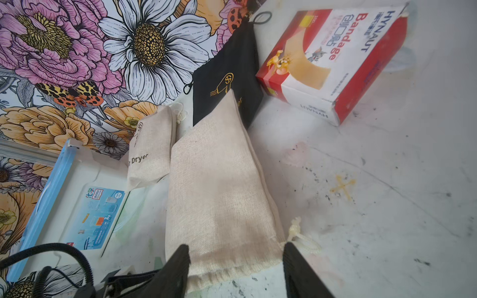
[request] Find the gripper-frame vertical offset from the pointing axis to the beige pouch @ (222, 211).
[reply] The gripper should go 6 cm down.
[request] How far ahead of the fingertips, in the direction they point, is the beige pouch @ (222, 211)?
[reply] 9 cm along the approach axis.
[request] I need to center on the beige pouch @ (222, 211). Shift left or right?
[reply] Left, that's it.
